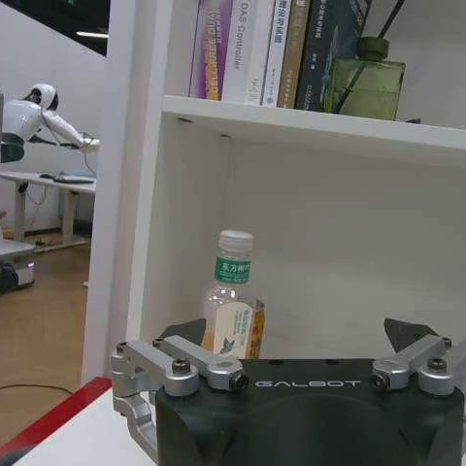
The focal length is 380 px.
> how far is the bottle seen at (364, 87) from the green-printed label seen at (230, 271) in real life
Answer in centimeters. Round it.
28 cm
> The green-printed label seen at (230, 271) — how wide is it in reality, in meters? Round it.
0.03 m
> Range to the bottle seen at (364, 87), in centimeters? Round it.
48 cm
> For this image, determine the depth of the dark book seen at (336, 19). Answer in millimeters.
446 mm
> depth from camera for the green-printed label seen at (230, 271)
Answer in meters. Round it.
0.44 m
